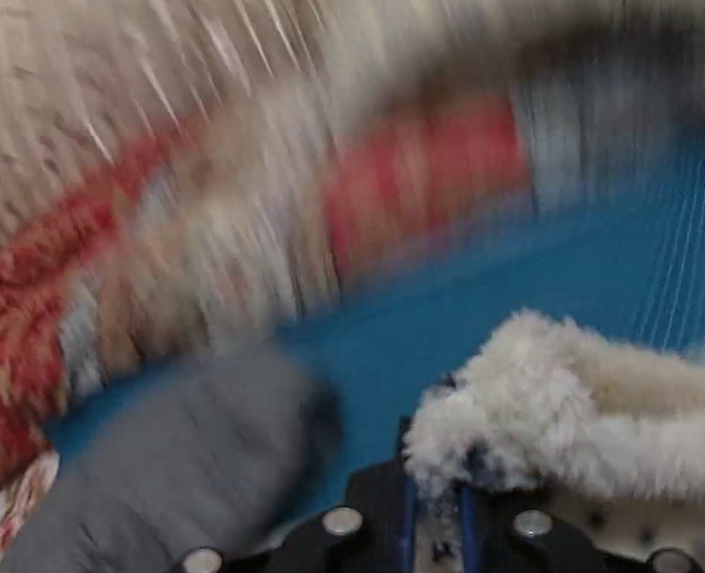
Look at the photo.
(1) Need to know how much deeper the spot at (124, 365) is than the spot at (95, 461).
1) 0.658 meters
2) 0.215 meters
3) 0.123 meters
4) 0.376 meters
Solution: 2
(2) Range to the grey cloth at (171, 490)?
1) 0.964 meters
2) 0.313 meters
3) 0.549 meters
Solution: 2
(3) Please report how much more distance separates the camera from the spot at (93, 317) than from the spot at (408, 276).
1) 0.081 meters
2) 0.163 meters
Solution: 1
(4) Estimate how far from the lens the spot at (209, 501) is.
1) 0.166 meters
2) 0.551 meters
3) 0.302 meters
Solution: 3
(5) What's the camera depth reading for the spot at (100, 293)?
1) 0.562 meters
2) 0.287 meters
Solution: 1
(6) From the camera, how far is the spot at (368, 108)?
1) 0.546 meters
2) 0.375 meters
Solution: 1
